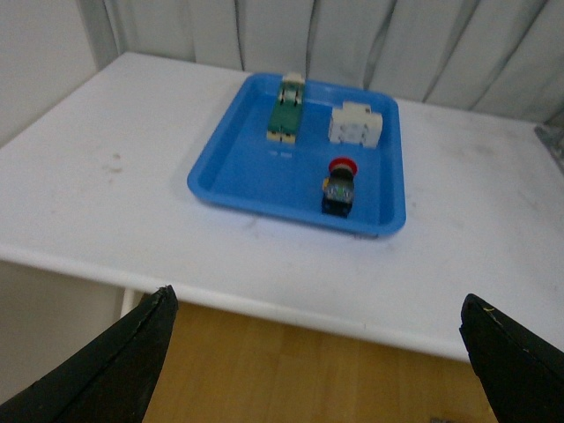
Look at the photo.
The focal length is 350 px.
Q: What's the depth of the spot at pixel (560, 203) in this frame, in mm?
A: Around 499mm.
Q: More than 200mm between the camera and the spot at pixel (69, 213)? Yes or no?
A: Yes.
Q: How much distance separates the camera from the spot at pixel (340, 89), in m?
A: Looks like 0.595m.
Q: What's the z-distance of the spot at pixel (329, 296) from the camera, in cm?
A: Roughly 36.0cm from the viewpoint.
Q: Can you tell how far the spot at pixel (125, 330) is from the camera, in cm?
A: Close to 7.8cm.
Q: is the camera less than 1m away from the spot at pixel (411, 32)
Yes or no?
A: Yes.
